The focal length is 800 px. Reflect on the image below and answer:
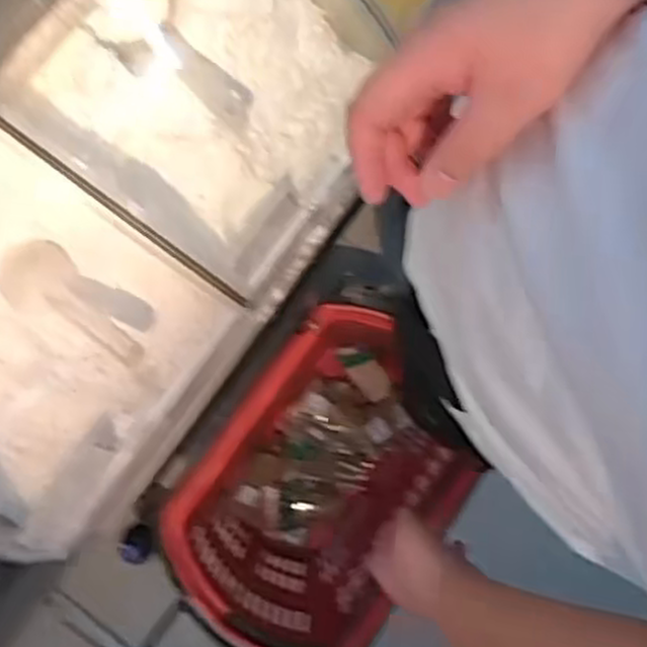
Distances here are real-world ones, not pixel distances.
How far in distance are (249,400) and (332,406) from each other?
0.803ft

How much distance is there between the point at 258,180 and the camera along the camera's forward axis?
32.70 inches

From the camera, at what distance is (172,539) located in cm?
120.7

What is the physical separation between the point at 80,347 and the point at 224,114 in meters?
0.28

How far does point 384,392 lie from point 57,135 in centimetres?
89.4

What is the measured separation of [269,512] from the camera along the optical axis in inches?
57.85

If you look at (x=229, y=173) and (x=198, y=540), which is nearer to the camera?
(x=229, y=173)

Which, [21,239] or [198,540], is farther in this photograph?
[198,540]

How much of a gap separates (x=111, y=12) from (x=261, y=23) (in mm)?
151

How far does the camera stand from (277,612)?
1289 millimetres

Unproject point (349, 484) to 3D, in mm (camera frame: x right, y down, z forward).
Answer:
(44, 267, 1496)

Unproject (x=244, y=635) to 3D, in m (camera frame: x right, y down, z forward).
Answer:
(-0.107, 0.399, 1.177)

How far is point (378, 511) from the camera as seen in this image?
1488 millimetres

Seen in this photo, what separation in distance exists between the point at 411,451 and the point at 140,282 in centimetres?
70.9

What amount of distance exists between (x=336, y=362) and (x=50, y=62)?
0.90 m

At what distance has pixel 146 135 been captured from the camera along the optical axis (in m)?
0.76

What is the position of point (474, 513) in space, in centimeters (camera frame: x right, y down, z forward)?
(16.5, 20.0, 95.2)

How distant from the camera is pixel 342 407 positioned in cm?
147.1

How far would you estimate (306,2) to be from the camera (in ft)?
2.62

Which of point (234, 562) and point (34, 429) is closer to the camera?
point (34, 429)

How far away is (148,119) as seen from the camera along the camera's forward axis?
2.471 ft
